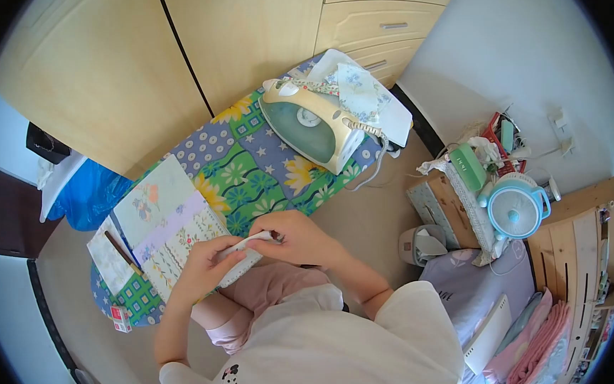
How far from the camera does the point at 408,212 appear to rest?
0.95 m

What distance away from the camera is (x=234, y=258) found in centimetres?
27.5

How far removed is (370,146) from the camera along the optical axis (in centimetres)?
45.2

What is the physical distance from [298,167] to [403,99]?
92.2 centimetres

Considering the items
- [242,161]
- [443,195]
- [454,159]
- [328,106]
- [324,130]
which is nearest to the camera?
[328,106]

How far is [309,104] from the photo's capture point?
1.121ft

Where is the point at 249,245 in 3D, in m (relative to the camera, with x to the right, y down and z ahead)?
(-0.077, 0.072, 0.281)

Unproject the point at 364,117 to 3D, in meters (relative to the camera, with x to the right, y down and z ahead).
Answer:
(0.129, -0.165, 0.455)

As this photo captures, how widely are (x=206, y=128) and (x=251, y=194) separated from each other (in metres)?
0.19

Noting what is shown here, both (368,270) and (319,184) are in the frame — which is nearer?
(368,270)

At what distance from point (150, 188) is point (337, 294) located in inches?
19.89

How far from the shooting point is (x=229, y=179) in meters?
0.41

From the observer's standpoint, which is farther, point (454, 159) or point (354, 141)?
point (454, 159)

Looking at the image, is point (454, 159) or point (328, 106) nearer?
point (328, 106)

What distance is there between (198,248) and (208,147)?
24.2cm

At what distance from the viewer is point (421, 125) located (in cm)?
102.3

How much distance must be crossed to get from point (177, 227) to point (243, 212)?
0.14 meters

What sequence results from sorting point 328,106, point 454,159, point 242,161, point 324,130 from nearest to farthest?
1. point 328,106
2. point 324,130
3. point 242,161
4. point 454,159

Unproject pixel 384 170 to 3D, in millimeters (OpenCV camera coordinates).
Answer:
(385, -109, 1031)

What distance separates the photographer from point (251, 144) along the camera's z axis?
43.7 cm

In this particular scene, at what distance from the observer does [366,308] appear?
380 millimetres

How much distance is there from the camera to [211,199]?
398 millimetres

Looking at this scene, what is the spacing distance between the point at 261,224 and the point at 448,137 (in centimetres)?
98.8
